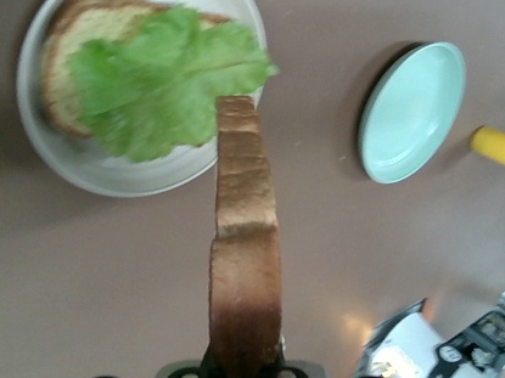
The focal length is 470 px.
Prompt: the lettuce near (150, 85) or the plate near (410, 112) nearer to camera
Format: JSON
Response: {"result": "lettuce"}

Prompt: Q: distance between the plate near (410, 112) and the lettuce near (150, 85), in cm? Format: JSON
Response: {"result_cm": 41.1}

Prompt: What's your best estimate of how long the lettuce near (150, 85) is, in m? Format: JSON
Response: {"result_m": 0.158}

